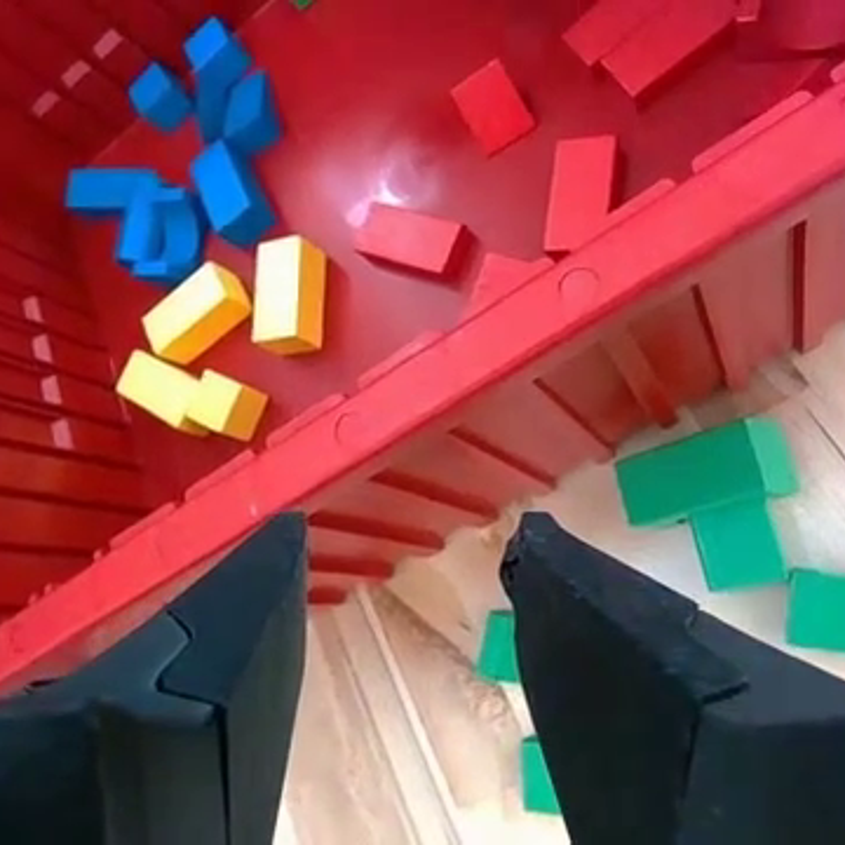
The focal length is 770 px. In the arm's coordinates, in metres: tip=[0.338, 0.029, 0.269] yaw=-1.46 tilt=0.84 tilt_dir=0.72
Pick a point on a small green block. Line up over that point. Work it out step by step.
Small green block: at (738, 541)
Going straight down, the gripper lands at: (710, 613)
Offset right in the image: about 0.017 m
Offset up in the image: about 0.026 m
Image right, in the arm's axes = (cos(yaw), sin(yaw)) = (cos(-1.46), sin(-1.46)) = (0.111, -0.994)
Image up, in the arm's axes = (-sin(yaw), cos(yaw)) = (0.994, 0.111)
Move = offset right * image right + offset up * image up = 0.017 * (0.111, -0.994) + 0.026 * (0.994, 0.111) = (0.028, -0.014) m
New position = tip + move = (0.338, 0.029) + (0.028, -0.014) = (0.366, 0.015) m
Distance to move = sqrt(0.028^2 + (-0.014)^2) = 0.031 m
Lined up before the move (within 0.02 m)? 0.031 >= 0.02, so no
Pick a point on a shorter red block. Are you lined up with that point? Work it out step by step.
Shorter red block: at (409, 238)
Going straight down, the gripper lands at: (710, 613)
Offset right in the image: about -0.124 m
Offset up in the image: about 0.203 m
Image right, in the arm's axes = (cos(yaw), sin(yaw)) = (cos(-1.46), sin(-1.46)) = (0.111, -0.994)
Image up, in the arm's axes = (-sin(yaw), cos(yaw)) = (0.994, 0.111)
Move = offset right * image right + offset up * image up = -0.124 * (0.111, -0.994) + 0.203 * (0.994, 0.111) = (0.188, 0.146) m
New position = tip + move = (0.338, 0.029) + (0.188, 0.146) = (0.526, 0.175) m
Distance to move = sqrt(0.188^2 + 0.146^2) = 0.238 m
Lined up (within 0.02 m)? 0.238 >= 0.02, so no
